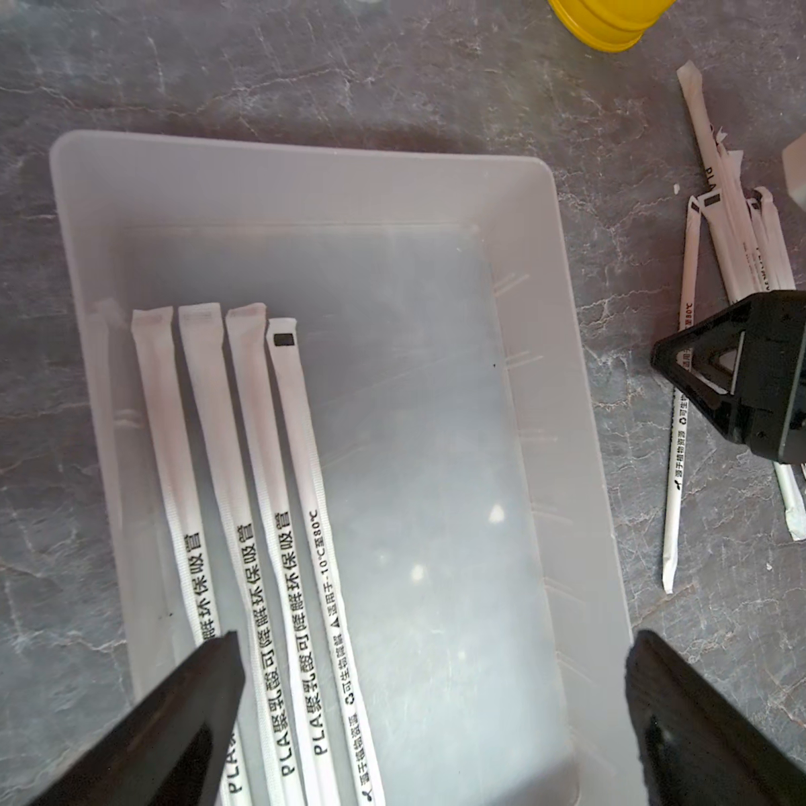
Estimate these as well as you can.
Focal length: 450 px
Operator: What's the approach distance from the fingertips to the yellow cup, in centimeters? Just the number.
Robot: 28.3
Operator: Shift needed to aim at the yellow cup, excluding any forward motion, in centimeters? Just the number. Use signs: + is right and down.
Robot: (10.1, -15.3)
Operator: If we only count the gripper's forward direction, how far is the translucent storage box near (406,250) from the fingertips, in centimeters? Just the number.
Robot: 16.7
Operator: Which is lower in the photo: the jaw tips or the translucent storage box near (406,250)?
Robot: the jaw tips
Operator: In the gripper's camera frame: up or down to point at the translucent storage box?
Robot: up
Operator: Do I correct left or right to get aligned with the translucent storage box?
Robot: left
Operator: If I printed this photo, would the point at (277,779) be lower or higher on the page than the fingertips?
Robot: lower
